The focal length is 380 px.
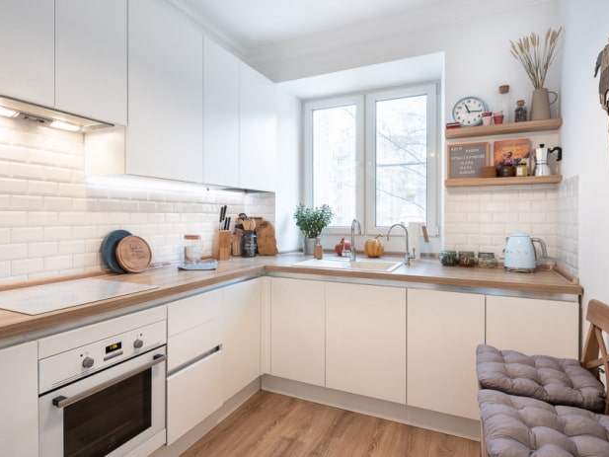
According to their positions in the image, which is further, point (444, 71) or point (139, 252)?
point (444, 71)

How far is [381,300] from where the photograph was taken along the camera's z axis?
2.24 meters

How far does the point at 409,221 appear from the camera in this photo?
10.3 ft

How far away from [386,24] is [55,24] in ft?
7.20

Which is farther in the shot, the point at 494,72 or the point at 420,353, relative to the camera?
the point at 494,72

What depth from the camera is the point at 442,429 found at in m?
2.19

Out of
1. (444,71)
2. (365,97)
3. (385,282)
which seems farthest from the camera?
(365,97)

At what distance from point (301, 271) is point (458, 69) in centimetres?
177

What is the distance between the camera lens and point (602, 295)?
59.9 inches

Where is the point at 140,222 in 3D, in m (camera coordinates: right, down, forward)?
(-1.02, -0.04, 2.30)

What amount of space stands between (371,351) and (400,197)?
144cm

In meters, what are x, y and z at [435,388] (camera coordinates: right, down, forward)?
(0.73, 0.89, 2.12)

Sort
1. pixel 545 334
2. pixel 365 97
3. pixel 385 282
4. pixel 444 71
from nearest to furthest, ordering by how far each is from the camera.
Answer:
1. pixel 545 334
2. pixel 385 282
3. pixel 444 71
4. pixel 365 97

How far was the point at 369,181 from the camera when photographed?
3323mm

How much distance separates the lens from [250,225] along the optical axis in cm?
305

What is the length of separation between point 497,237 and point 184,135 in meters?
2.12

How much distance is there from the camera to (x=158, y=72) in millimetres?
1987

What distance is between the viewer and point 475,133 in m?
2.51

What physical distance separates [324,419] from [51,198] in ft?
6.41

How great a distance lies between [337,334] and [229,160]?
1356mm

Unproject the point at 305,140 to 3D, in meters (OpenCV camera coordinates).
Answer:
(0.01, -0.84, 3.60)

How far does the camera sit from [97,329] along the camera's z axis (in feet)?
4.66
